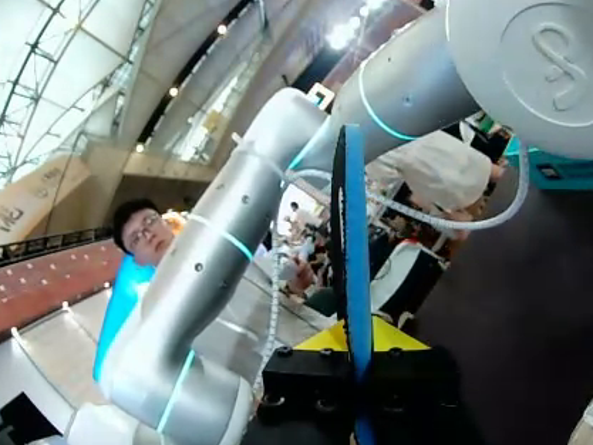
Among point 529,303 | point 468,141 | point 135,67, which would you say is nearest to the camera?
point 529,303

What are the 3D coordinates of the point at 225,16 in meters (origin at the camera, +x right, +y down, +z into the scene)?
(-1.680, -4.051, 4.913)

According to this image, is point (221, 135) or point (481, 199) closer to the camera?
point (481, 199)

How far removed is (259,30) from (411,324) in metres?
6.864

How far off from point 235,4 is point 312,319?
6247 millimetres

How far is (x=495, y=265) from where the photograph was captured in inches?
23.33

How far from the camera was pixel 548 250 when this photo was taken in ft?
1.431

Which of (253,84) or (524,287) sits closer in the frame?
(524,287)

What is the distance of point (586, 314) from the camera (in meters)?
0.277

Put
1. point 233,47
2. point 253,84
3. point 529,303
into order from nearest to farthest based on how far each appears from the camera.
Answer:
point 529,303 → point 233,47 → point 253,84

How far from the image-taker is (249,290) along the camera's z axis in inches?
36.48

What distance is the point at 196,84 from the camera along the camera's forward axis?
18.338 feet

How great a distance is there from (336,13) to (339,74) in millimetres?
1495

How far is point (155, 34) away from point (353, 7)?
4131mm

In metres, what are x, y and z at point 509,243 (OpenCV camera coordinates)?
(0.498, 0.057, 0.578)

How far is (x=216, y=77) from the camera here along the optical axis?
585.9 centimetres

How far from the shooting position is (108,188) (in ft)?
16.874

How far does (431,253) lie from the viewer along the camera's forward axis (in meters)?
1.466

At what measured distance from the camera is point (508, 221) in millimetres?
625

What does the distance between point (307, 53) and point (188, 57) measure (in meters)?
2.887

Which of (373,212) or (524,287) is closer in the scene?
(524,287)

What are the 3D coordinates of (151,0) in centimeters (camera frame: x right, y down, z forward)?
(-260.7, -341.2, 343.8)

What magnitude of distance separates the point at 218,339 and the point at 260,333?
0.442 ft
